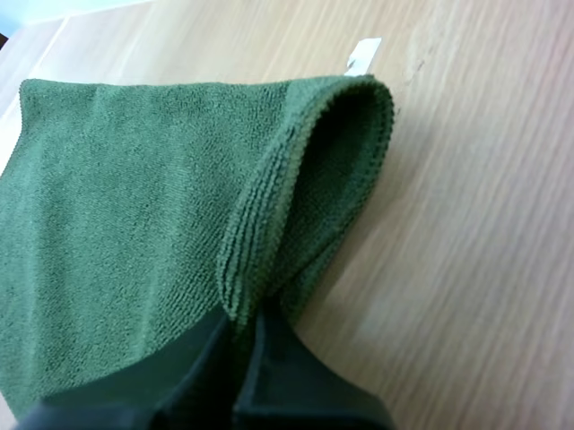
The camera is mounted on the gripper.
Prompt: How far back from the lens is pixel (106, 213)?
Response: about 19.2 centimeters

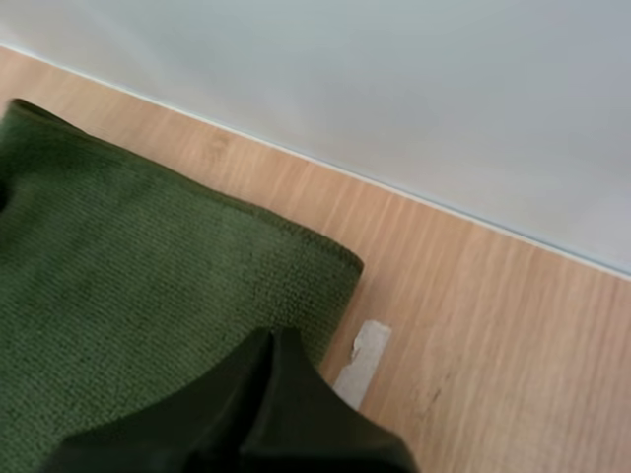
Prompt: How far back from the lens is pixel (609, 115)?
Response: about 9.1 centimeters

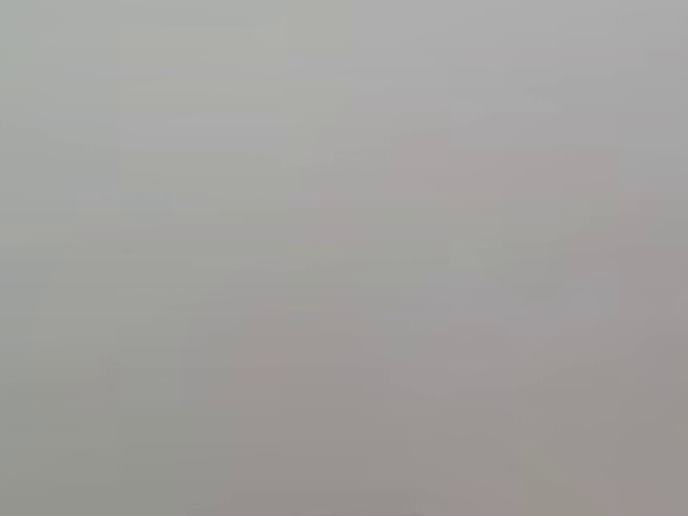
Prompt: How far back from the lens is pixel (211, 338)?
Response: about 41.2 centimeters

